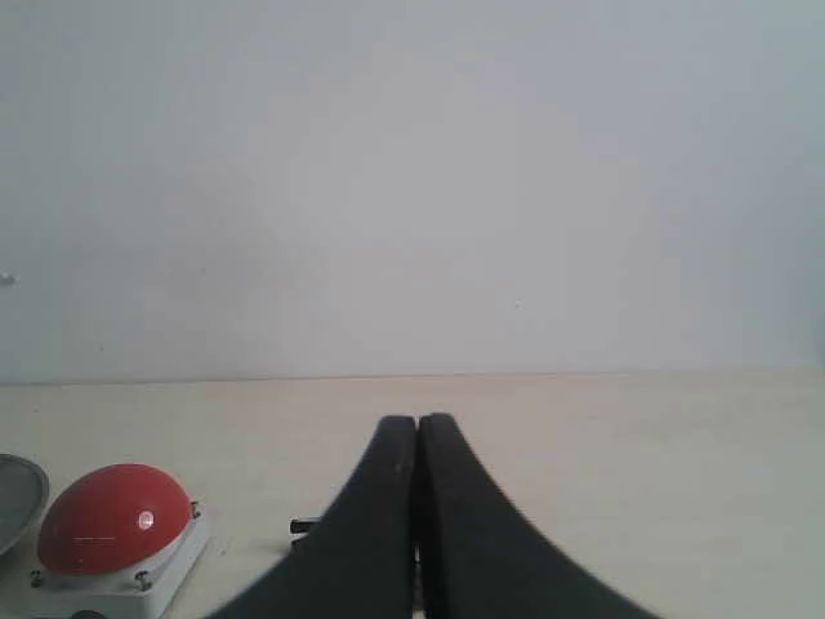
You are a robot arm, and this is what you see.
Report the horizontal and vertical correction that brings the gripper in line with the red button seen at column 115, row 519. -> 0.180 metres to the left and 0.198 metres down, roughly.
Would a 0.4 metres advance of the TCP along its approach vector fall short of the red button seen at column 115, row 519? True or false? -> false
